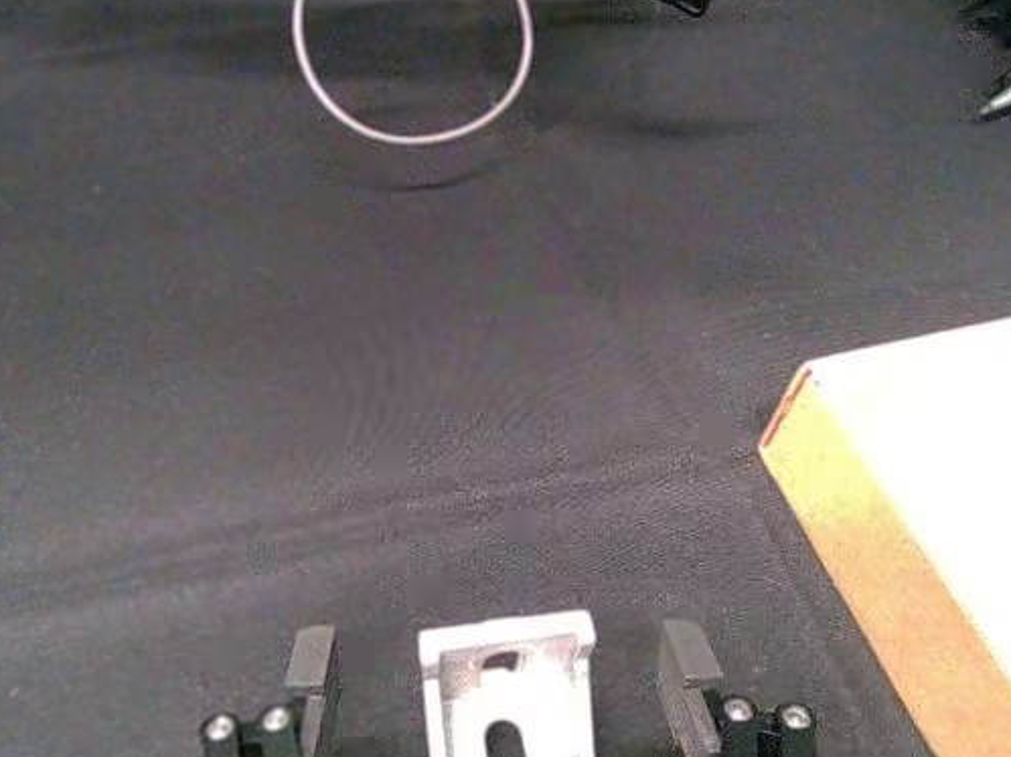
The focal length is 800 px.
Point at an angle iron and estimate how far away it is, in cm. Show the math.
Pixel: (509, 717)
Edges: (426, 717), (592, 712)
Size in the image = √((592 − 426)² + (717 − 712)²) = 166 px
Actual size ≈ 3.6 cm
Depth = focal length × actual size ÷ size in the image = 800 × 3.6 ÷ 166 = 17.3 cm
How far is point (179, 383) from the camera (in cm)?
24.8
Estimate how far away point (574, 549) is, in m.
0.217
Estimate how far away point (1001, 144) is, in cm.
33.6
